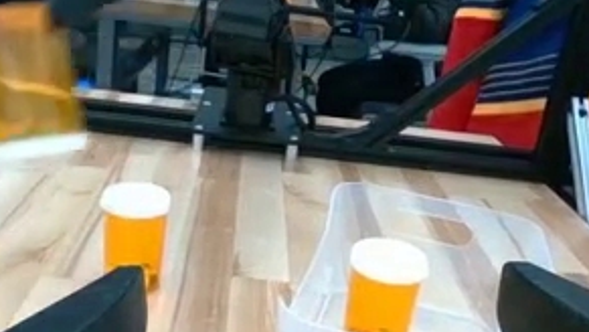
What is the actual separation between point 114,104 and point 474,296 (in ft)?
1.688

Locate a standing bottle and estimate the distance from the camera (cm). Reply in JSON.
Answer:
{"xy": [136, 231], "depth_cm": 43.5}

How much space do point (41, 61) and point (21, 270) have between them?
0.762ft

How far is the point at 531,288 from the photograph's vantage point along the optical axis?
96 mm

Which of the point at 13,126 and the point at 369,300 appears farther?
the point at 369,300

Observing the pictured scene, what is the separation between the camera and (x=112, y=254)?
1.458 feet

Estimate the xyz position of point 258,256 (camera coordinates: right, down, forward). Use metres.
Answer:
(-0.030, 0.074, 0.534)

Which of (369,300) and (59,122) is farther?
(369,300)

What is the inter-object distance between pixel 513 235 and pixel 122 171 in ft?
1.289

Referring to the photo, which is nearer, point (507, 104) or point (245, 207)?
point (245, 207)

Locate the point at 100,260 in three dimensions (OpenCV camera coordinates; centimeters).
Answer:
(-14.8, 7.2, 49.2)

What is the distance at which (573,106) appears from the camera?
765 millimetres

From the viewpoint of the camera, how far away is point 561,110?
0.776 meters

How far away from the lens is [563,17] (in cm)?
74.9

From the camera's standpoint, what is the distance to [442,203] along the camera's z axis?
2.282 ft

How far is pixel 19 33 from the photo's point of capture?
0.282 metres

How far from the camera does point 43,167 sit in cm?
65.0

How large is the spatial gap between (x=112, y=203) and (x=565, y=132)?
56.3 centimetres

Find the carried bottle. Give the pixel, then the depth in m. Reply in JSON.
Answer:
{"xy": [29, 73], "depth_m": 0.282}
